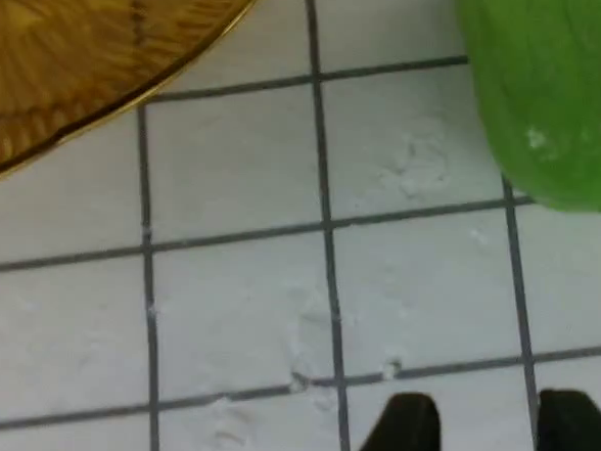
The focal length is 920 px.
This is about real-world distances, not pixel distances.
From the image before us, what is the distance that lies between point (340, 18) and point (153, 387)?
0.357 ft

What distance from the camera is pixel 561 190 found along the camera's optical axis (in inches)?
8.01

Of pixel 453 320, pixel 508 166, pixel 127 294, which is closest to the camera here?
pixel 508 166

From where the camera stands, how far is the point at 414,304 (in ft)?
0.776

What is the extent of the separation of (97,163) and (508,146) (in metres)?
0.115

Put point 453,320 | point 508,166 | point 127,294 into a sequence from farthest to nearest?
point 127,294 > point 453,320 > point 508,166

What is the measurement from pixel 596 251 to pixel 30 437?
152mm

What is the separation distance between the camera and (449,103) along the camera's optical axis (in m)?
0.243

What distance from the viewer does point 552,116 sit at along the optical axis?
194 mm

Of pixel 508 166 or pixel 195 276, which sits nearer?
pixel 508 166

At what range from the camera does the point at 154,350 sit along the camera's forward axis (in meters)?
0.250

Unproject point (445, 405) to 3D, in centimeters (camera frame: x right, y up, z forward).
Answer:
(3.6, -4.5, 23.1)

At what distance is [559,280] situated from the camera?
22.9 cm

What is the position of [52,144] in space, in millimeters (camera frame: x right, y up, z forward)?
(-56, 19, 227)

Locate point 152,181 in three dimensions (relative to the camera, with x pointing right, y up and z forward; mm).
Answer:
(-39, 12, 258)

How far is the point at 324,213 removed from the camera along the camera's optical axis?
24.6cm

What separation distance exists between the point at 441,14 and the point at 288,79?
0.147ft

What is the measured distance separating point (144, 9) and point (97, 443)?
0.380 ft

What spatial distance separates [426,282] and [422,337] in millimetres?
14

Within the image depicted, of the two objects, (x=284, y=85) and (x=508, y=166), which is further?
(x=284, y=85)

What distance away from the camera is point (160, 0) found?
26.4cm

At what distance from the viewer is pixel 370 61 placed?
9.85 inches
